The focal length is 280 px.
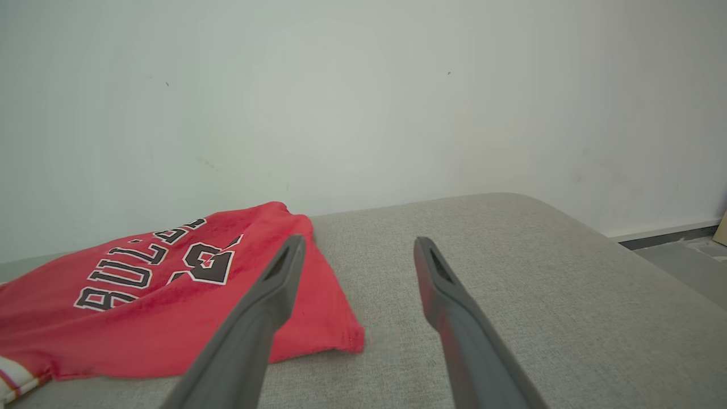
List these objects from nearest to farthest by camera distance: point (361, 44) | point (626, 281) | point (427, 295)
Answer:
point (427, 295), point (626, 281), point (361, 44)

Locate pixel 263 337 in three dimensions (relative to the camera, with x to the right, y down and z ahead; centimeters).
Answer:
(-2.5, 3.4, 7.2)

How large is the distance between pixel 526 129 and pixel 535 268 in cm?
45.6

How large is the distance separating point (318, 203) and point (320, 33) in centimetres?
34.4

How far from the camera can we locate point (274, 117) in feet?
1.852

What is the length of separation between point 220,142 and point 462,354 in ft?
2.040

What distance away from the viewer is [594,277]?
0.264 meters

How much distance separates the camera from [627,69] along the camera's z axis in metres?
0.580

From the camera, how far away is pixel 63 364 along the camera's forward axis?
0.682 ft

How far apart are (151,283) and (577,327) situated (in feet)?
1.289

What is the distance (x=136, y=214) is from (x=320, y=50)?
54.1cm

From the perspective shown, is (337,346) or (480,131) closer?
(337,346)

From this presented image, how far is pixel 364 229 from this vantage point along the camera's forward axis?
38.5 centimetres

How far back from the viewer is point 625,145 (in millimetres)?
656

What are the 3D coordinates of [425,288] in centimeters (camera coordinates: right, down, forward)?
(2.0, 2.7, 8.9)

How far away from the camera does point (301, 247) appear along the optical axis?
101mm

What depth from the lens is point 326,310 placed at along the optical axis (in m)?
0.234

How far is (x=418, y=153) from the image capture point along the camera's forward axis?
621mm

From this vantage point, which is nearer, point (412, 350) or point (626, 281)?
point (412, 350)

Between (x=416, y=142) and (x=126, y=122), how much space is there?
1.949 feet

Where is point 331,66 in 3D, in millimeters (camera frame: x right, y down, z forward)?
(-58, -264, 535)

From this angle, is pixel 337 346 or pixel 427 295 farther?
pixel 337 346

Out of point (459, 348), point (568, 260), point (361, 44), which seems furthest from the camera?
point (361, 44)
